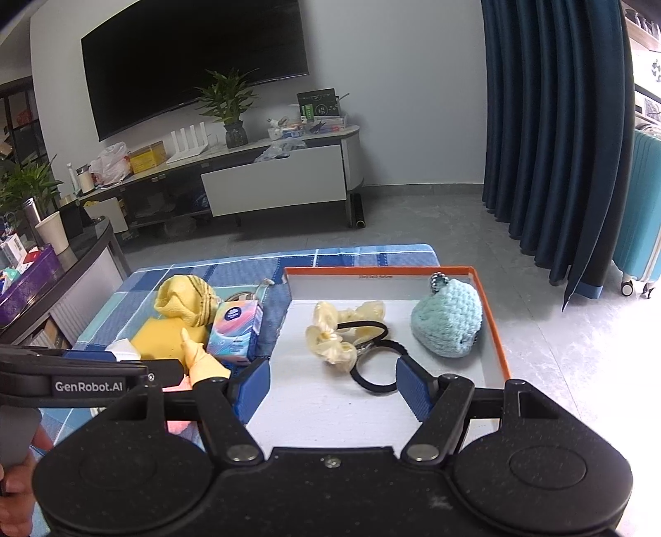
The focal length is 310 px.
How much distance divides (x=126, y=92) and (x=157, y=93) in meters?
0.245

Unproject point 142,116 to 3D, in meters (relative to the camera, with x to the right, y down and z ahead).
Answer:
(-1.094, -0.990, 1.310)

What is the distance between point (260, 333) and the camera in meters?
0.360

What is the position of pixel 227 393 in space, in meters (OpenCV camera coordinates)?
(-0.034, 0.033, 0.090)

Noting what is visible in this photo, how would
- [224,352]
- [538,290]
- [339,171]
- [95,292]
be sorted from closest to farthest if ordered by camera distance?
1. [224,352]
2. [95,292]
3. [538,290]
4. [339,171]

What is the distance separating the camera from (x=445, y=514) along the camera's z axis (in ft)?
0.127

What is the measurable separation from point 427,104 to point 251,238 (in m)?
1.138

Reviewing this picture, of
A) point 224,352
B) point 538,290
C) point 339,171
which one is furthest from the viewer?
point 339,171

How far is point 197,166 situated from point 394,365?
55.43 inches

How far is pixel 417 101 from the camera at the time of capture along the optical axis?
4.338 ft

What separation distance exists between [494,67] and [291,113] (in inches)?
40.45

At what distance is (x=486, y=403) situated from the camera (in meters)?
0.079

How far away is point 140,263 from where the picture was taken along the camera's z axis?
1.439 m

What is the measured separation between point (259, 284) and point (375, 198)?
1370 mm

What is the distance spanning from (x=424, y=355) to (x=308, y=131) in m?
1.227

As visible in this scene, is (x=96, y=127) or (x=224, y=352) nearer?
(x=224, y=352)

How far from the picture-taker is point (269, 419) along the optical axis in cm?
26.3

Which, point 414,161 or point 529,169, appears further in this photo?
point 414,161

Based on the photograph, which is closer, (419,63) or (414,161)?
(419,63)

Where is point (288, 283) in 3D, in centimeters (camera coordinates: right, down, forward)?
(-5.6, -0.6, 38.8)

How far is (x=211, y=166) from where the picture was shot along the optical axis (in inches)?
49.29

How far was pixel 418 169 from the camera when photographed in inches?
61.83

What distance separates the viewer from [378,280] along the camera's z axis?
0.365 meters
